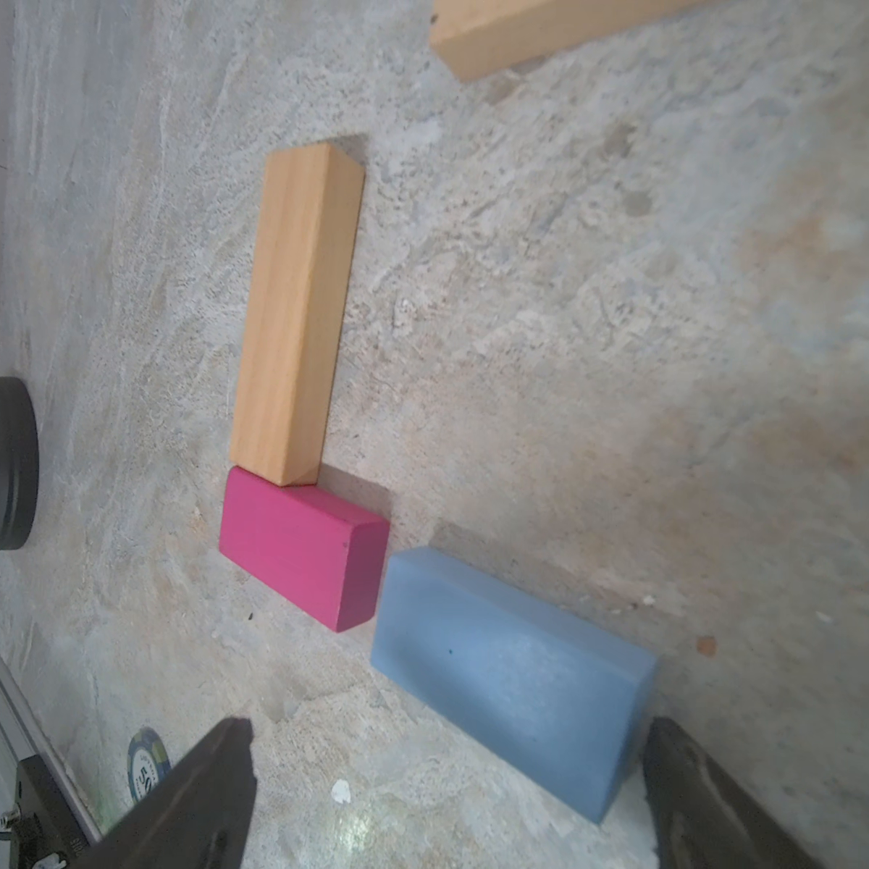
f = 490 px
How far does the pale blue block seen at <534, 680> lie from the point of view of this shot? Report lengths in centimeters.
9.5 cm.
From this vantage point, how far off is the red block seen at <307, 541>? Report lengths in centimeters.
13.7 cm.
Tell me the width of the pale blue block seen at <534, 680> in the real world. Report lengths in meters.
0.030 m.
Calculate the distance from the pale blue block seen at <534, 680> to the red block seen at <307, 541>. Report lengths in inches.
2.8 in.
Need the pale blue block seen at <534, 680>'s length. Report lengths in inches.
2.3 in.
